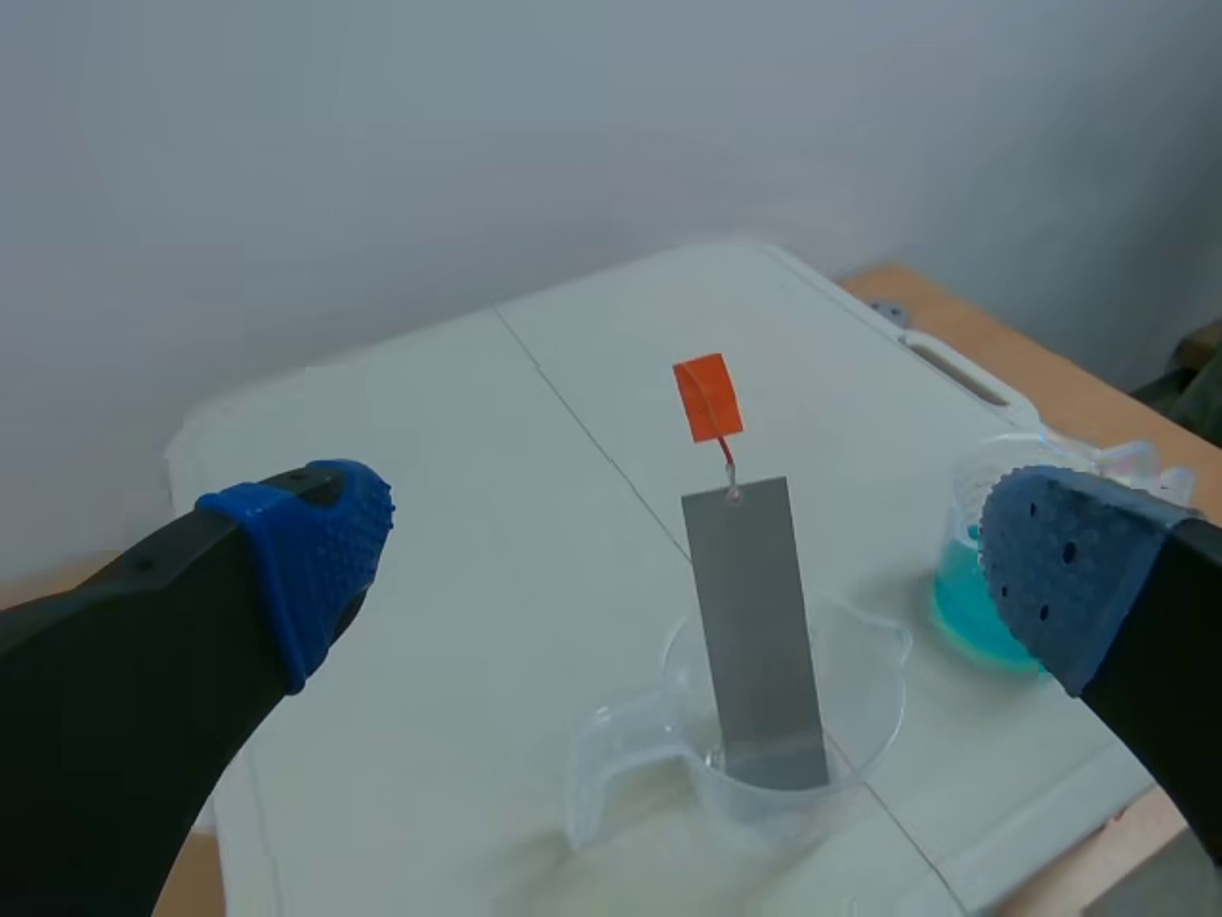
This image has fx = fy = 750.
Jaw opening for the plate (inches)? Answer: about 1.8 inches
